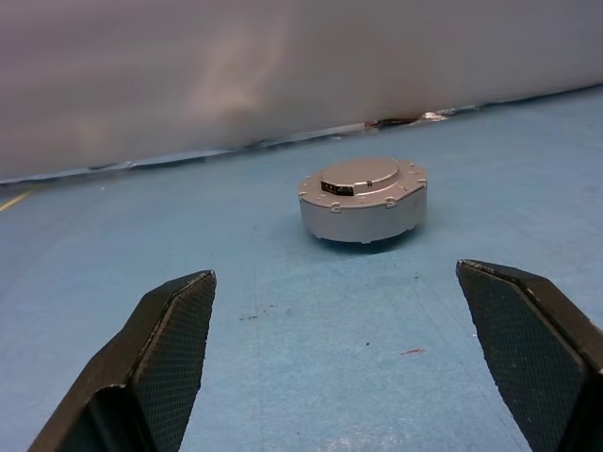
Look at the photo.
If I'm looking through this camera, how far away is the closed housing at (x=363, y=217)? No need to be exact. -> approx. 255 millimetres
Depth reading at point (x=141, y=431)? No need to be exact. -> approx. 63 millimetres
Check whether point (x=76, y=279) lies at a greater depth than point (x=251, y=341). (yes/no) -> yes
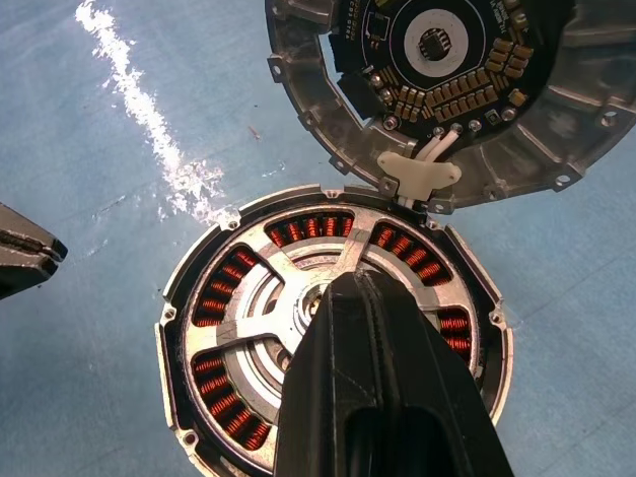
If I'm looking through this camera, how far away is the spoked rotor at (x=260, y=322)? No need to be exact. -> approx. 111 millimetres
Depth reading at point (x=241, y=121)? No need to be exact. -> approx. 217 millimetres
Check whether point (x=535, y=183) lies at a greater depth than point (x=385, y=212). (yes/no) -> no
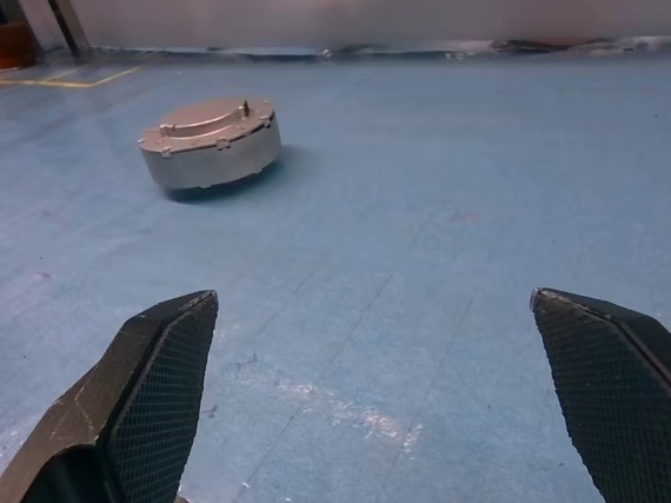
If I'm looking through this camera, how far away is the closed housing at (x=213, y=165)? No need to be exact. -> approx. 312 millimetres
Depth reading at point (x=203, y=319)? No need to be exact. -> approx. 94 millimetres
Check whether point (x=305, y=352) lies at a greater depth than point (x=34, y=28). (yes/no) -> no
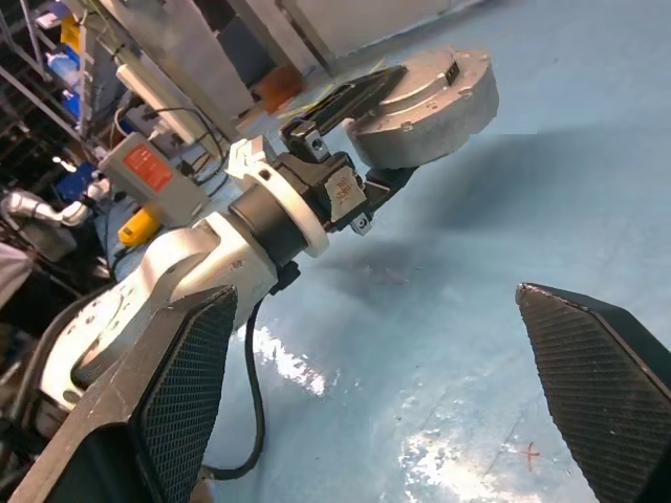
If I'm looking through this camera, how far away is point (x=285, y=336)? No need to be exact. -> approx. 306 millimetres
Depth reading at the housing at (x=425, y=100)? No need to be exact. -> approx. 222 millimetres
Check whether point (x=459, y=325) lies at a greater depth than point (x=208, y=357). (yes/no) -> yes
